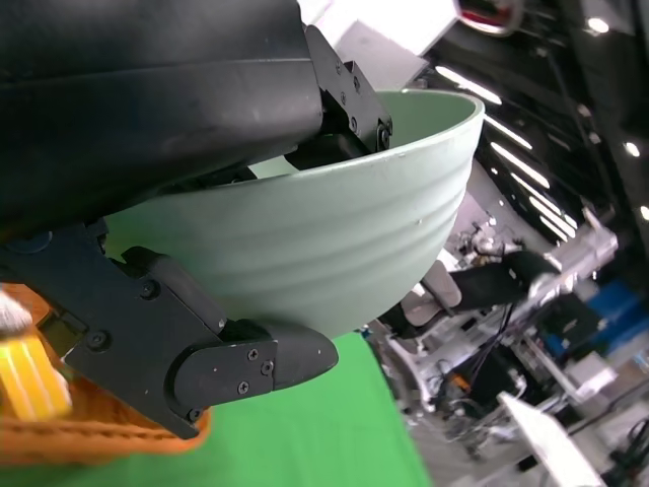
Question: From this vantage point, how far off is the spot at pixel (530, 159)? [meters]
Answer: 6.12 m.

Question: What's the z-distance of the spot at pixel (632, 92) from the camera? [meters]
Answer: 4.02 m.

Question: checking depth order, the spot at pixel (202, 461) or the spot at pixel (102, 296) nearer the camera?
Answer: The spot at pixel (102, 296).

Question: From this vantage point, how far off is the spot at pixel (413, 351)? [meters]
Answer: 2.77 m.

